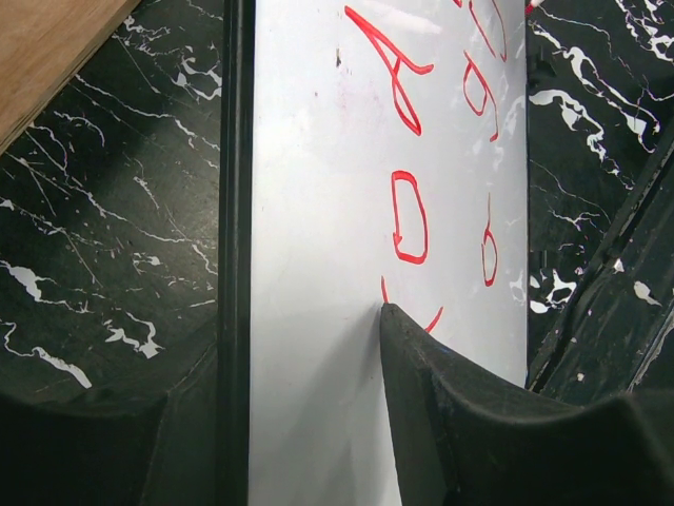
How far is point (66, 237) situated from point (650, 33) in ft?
1.618

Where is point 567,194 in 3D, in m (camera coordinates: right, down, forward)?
(0.186, -0.047, 0.373)

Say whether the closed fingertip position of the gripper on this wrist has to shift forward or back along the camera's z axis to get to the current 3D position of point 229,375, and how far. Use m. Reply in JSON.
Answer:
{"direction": "back", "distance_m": 0.053}

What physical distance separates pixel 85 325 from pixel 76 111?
0.482 ft

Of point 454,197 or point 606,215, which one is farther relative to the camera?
point 606,215

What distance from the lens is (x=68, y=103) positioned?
0.305m

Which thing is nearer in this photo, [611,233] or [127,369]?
[127,369]

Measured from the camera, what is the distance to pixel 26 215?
0.977 feet

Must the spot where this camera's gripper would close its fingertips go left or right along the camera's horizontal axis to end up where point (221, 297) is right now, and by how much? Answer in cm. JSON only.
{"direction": "left", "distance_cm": 1.8}

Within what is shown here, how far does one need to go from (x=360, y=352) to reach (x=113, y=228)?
0.239 m

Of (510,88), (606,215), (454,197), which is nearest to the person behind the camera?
(454,197)

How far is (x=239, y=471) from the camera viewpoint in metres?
0.096

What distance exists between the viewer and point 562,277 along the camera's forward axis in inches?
14.50

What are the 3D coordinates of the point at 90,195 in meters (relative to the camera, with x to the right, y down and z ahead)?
(-0.170, -0.039, 0.306)

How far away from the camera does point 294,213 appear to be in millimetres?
112

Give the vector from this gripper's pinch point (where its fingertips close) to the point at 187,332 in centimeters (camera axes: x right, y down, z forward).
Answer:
(-9.7, 3.6, 16.5)

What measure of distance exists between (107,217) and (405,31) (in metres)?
0.237

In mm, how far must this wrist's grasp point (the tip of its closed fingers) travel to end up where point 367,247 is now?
28

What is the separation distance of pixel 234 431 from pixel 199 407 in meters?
0.019

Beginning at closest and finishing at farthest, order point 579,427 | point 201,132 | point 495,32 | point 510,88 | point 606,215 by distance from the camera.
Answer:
point 579,427
point 495,32
point 510,88
point 201,132
point 606,215

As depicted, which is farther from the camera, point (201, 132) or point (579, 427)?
point (201, 132)

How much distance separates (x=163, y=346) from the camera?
311 millimetres

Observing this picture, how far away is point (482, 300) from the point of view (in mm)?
242

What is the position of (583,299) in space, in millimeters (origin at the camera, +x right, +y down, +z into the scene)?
(199, 38, 371)

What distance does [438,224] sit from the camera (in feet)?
0.625

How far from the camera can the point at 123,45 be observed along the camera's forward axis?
0.313m

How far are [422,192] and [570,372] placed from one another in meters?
0.271
